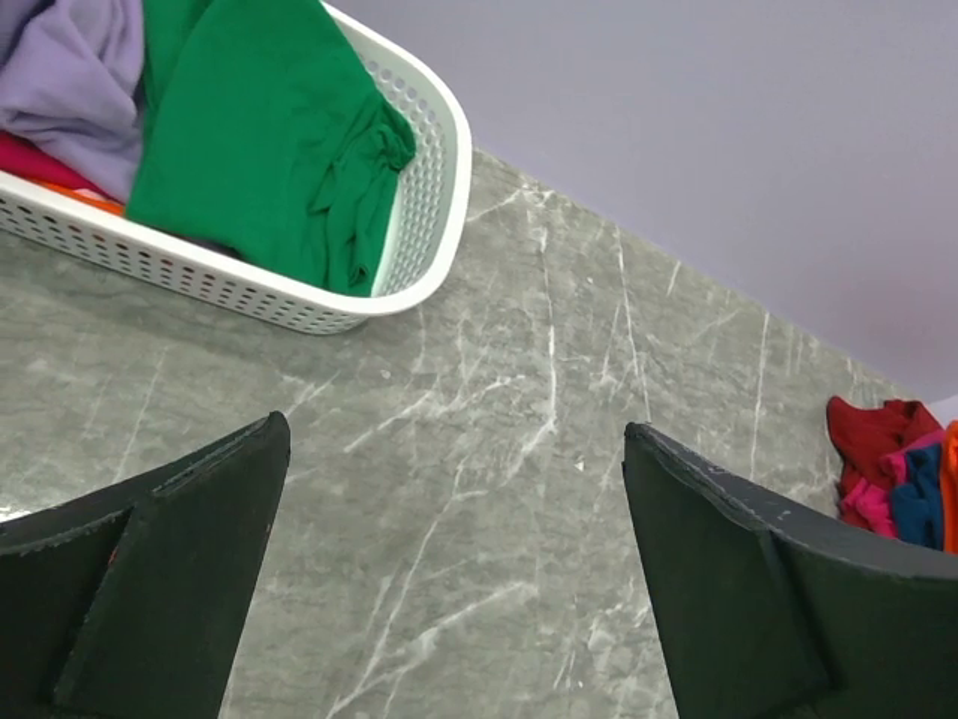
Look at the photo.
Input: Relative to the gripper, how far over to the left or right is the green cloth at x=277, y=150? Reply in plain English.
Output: It's 12.3 centimetres to the left.
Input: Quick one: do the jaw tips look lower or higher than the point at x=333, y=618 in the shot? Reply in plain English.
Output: In the shot, the jaw tips appear higher than the point at x=333, y=618.
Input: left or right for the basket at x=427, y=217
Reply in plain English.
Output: Confirmed: left.
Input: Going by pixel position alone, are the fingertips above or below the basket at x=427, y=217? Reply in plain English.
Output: In the shot, the fingertips are below the basket at x=427, y=217.
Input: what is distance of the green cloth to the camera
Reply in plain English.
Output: The camera is 36.7 centimetres from the green cloth.
